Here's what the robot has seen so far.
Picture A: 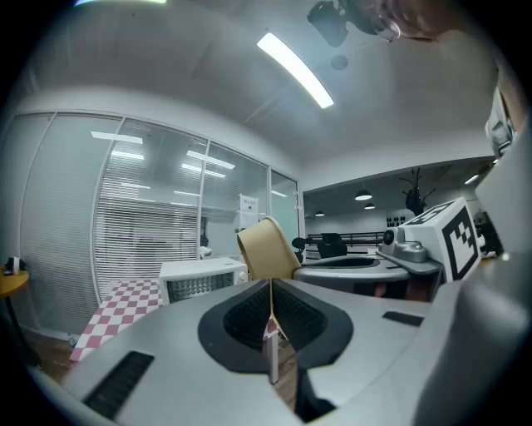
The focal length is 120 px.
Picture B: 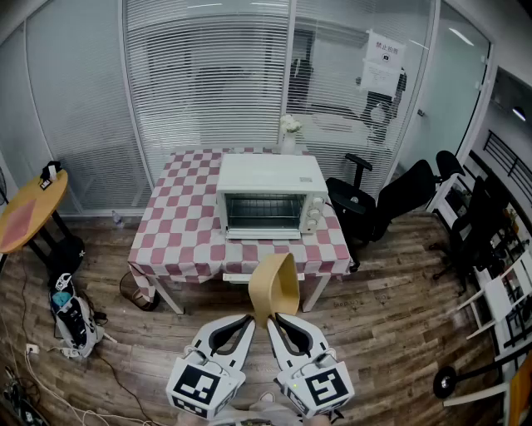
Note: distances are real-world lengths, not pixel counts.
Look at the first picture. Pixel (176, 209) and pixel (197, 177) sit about 0.42 m from each other.
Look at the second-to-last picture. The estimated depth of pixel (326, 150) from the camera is 2.37 m.
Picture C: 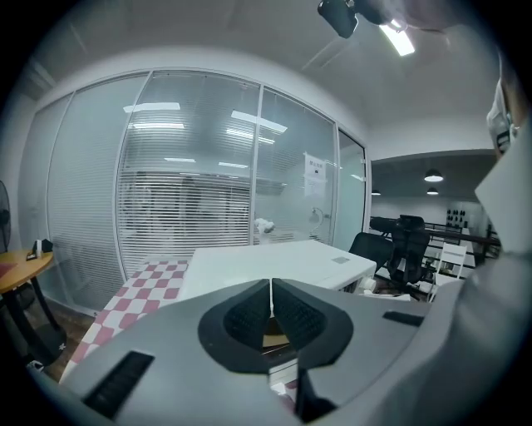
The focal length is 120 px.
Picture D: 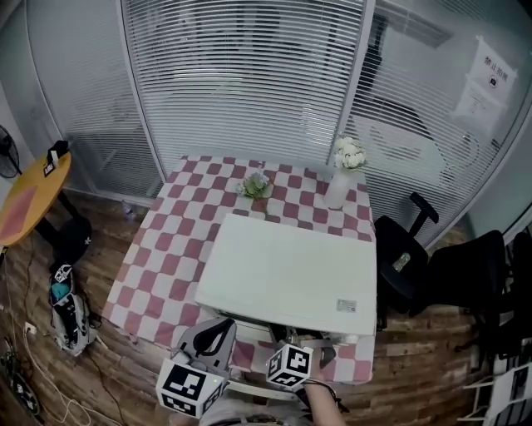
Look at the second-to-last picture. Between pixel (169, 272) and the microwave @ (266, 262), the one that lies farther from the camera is pixel (169, 272).
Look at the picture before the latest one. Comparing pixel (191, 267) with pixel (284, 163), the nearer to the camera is pixel (191, 267).
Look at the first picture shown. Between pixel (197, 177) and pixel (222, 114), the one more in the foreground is pixel (197, 177).
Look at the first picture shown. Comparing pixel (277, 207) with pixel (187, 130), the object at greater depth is pixel (277, 207).
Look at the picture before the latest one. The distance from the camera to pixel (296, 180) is 1.14 m.
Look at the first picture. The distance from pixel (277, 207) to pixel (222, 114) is 1.74 m.
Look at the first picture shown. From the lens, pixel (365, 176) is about 1.80 m away.
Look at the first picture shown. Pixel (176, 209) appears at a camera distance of 1.10 m.
